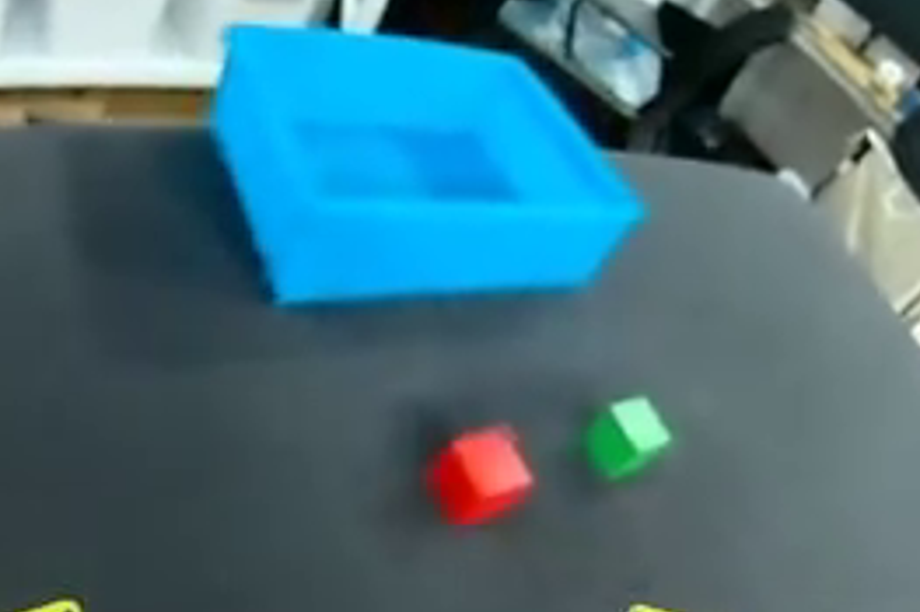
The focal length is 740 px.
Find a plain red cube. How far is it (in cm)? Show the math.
Location: (480, 477)
Opposite edges: (440, 496), (521, 455)
Size in pixels = √((521 - 440)² + (496 - 455)²) = 91 px
Physical size ≈ 4.1 cm
Depth = focal length × physical size / size in pixels = 740 × 4.1 / 91 = 33.3 cm
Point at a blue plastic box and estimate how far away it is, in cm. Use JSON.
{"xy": [404, 169], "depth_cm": 48.6}
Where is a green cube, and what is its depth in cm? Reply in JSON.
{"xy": [627, 435], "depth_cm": 36.2}
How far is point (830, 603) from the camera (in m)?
0.375
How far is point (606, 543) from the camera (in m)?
0.347
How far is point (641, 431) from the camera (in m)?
0.366
